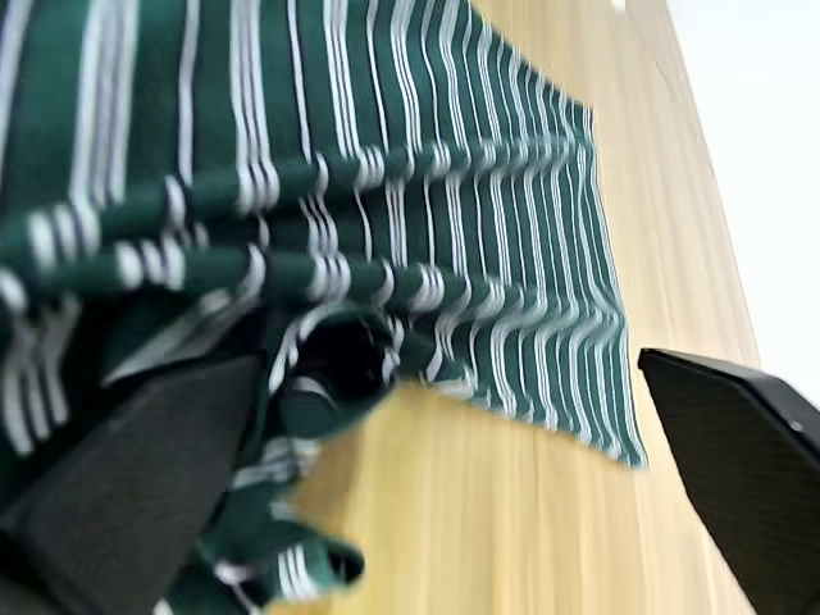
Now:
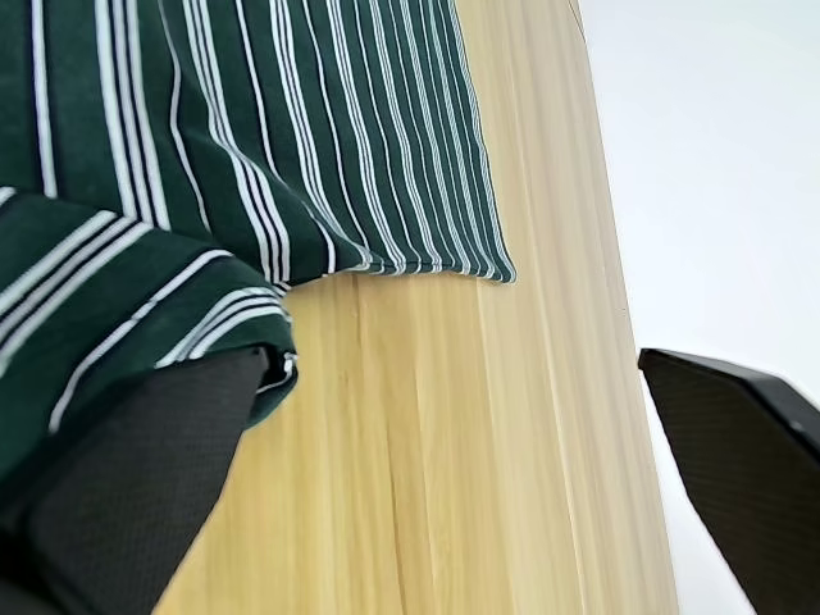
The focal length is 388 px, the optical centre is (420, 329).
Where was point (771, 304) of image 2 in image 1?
out of view
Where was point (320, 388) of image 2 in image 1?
[500, 560]
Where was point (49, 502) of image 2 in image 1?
on the gripper
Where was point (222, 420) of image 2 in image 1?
on the gripper
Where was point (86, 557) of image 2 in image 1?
on the gripper
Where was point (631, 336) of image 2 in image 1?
hidden
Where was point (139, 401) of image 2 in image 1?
on the gripper
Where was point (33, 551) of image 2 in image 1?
on the gripper
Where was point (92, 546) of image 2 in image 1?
on the gripper
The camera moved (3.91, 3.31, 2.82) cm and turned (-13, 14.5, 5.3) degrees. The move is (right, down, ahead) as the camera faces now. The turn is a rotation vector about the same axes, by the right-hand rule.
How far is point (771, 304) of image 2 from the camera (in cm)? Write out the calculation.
In image 1: out of view, so can't triangulate
Depth by eye ~ 53.9 cm
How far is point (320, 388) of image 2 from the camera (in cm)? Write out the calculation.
In image 1: (500, 560)
Lens distortion: small
Corrected for the turn = (500, 560) rotated by (13, -14.5, -5.3) degrees = (412, 446)
Disparity in x = 412 - 320 = 92 px
Pixels from centre = 412 - 420 = -8 px
Depth = (focal length * move right - pixels from centre * move ahead) / disparity = (388 * 3.91 - (-8) * 2.82) / 92 = (1517.08 - (-22.56)) / 92 = 1539.64 / 92 = 16.7 cm
